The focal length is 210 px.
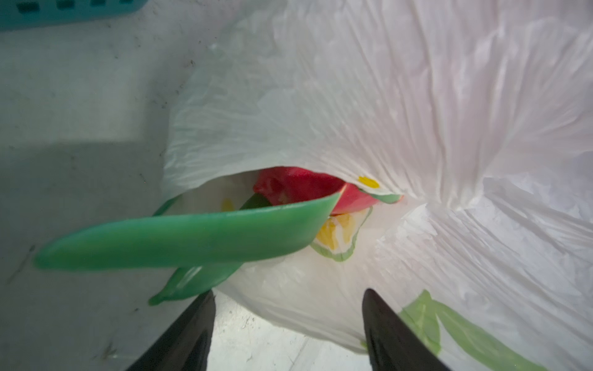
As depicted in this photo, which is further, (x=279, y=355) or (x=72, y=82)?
(x=279, y=355)

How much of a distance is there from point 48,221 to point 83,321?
0.133ft

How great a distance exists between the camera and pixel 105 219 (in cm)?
9.2

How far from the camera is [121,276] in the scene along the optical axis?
0.311 ft

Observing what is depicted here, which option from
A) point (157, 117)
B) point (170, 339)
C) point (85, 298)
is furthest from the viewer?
point (157, 117)

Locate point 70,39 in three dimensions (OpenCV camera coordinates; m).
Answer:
(-0.095, -0.058, 0.090)

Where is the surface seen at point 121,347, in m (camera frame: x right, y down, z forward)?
(-0.075, 0.068, 0.092)

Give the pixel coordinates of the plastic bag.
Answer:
(417, 112)

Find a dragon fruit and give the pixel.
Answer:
[295,188]

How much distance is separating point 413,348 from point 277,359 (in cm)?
11.0

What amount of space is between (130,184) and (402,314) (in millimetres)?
250

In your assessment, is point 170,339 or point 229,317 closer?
point 170,339

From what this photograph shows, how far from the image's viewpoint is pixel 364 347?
0.602ft

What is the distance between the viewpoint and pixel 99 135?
0.306 ft

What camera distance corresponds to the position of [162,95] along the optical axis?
11.0 centimetres

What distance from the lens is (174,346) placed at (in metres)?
0.06

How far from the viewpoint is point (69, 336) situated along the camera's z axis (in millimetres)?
83

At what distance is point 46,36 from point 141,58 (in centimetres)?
3.2

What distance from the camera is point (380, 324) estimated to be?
0.253 feet
